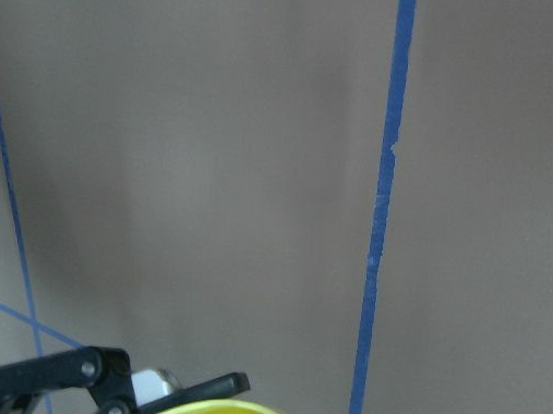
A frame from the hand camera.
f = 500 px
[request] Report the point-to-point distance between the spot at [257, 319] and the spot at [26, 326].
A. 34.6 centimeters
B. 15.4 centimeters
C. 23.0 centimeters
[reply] A.
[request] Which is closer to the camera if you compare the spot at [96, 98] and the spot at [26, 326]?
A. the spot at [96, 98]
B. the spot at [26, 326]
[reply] A.
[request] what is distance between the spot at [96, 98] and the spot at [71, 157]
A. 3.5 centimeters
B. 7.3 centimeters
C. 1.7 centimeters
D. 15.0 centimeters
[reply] B.
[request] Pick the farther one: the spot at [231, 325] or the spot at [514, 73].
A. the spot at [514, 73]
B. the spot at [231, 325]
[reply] B.
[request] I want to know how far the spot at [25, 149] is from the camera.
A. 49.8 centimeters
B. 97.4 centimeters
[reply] A.
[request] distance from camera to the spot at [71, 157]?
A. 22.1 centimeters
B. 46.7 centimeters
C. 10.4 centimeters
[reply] B.
